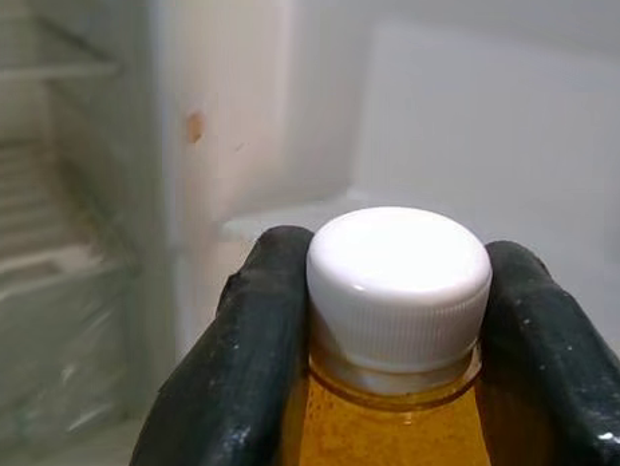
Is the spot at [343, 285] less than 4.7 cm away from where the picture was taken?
Nope.
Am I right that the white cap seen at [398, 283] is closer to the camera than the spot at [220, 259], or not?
Yep.
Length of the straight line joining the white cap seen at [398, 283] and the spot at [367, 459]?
About 29 mm.
